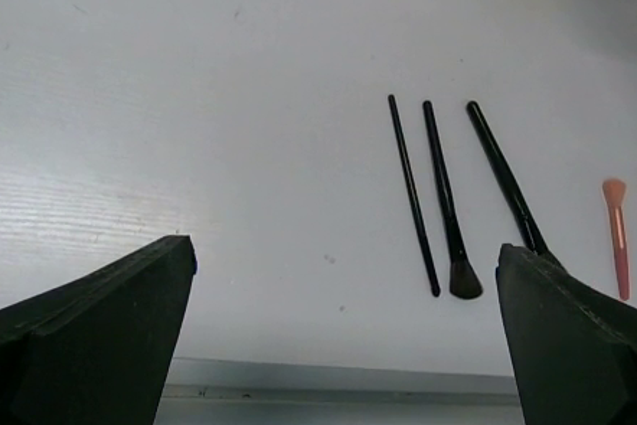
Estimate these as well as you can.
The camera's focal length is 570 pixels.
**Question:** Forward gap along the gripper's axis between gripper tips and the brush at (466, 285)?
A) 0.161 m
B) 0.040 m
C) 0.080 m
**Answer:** A) 0.161 m

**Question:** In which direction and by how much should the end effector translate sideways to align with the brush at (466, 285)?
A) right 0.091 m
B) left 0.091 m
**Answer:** A) right 0.091 m

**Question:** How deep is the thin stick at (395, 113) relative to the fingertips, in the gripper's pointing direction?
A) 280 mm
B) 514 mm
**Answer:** A) 280 mm

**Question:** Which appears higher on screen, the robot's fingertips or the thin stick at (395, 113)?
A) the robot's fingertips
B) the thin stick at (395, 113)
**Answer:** B) the thin stick at (395, 113)

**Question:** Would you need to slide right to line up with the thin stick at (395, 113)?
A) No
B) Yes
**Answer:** B) Yes

